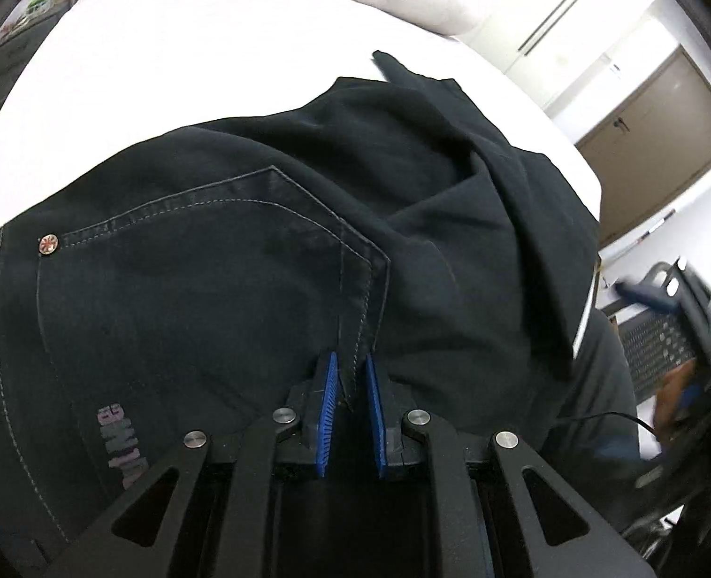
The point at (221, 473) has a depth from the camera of 6.1 cm.
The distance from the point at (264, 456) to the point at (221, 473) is 1.6 cm.
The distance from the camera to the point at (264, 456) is 6.0 cm.
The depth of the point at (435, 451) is 6.3 cm.
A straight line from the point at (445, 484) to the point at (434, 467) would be 0.6 cm long.
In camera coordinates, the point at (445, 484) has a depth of 5.1 cm.
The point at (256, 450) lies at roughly 6.2 cm from the camera.
